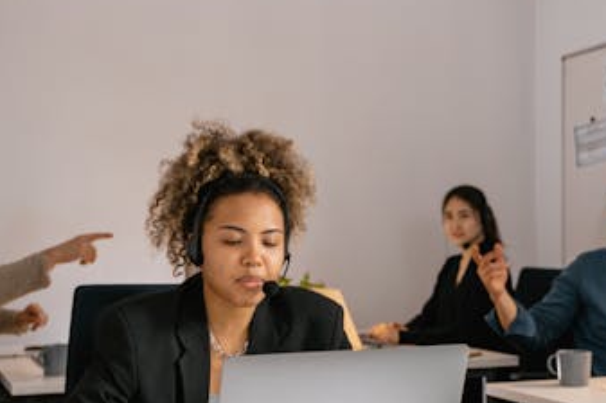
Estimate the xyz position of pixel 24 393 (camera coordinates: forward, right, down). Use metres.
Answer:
(2.97, -0.77, 0.53)

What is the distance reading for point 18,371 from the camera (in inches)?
130

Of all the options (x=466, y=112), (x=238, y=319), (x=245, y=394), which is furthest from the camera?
(x=466, y=112)

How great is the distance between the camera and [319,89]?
4.91 m

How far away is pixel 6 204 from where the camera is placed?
436 cm

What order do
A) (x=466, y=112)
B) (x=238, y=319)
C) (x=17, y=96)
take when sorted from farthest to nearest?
(x=466, y=112)
(x=17, y=96)
(x=238, y=319)

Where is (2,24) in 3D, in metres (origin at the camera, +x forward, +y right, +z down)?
(4.40, -1.21, -0.71)

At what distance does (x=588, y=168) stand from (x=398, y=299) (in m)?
1.06

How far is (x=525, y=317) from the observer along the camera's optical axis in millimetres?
3216

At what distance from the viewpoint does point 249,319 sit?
2.05m

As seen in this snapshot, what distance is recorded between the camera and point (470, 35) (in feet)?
17.1

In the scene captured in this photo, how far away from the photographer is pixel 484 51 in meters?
5.23

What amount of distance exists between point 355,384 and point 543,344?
6.68ft

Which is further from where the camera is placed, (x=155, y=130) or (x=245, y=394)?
(x=155, y=130)

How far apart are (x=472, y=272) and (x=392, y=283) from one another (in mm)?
729

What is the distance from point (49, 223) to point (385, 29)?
179 cm

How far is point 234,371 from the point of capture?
1304 mm

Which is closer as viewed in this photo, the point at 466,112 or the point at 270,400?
the point at 270,400

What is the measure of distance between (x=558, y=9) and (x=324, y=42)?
1.15 metres

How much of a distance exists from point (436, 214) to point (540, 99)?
797mm

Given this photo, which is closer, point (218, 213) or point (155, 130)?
point (218, 213)

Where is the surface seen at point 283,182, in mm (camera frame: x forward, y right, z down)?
(2182, -40, -38)

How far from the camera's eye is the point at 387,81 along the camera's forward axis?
5.04 meters
